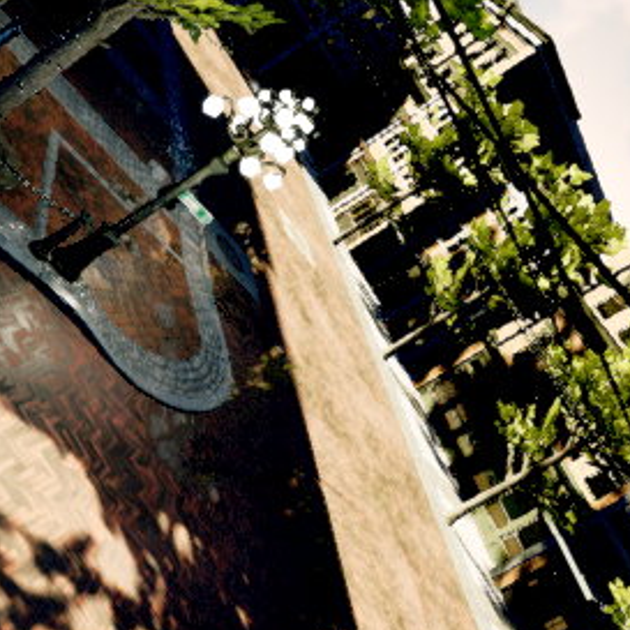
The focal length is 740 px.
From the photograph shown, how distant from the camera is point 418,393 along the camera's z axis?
31498 mm

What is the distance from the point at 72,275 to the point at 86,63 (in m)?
7.72

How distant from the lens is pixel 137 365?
1082 centimetres

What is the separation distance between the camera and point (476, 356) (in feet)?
102

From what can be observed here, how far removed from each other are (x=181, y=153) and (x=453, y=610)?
1339cm

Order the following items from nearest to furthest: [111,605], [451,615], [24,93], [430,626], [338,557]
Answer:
[111,605] → [24,93] → [338,557] → [430,626] → [451,615]

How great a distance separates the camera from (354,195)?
39801mm

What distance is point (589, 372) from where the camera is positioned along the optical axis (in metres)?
20.4

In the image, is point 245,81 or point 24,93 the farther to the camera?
point 245,81

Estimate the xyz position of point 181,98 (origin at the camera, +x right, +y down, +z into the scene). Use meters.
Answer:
(-3.79, -6.37, 22.88)

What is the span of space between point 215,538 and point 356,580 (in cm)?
457

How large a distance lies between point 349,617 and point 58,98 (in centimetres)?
1041

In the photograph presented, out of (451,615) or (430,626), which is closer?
(430,626)

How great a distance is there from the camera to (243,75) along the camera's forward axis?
40779mm

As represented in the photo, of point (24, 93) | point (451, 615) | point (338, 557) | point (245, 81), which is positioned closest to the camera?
point (24, 93)

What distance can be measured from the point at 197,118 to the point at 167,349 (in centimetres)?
1375

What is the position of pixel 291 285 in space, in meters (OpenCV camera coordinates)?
(-0.55, -0.85, 22.61)

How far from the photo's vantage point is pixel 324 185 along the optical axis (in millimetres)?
42808

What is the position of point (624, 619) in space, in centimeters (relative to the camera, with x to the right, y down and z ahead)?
(788, 775, 1758)

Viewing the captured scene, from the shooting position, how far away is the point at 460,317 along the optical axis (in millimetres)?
32209

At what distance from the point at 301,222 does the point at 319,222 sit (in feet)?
15.8

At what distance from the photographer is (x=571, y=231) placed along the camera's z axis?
8.78 feet
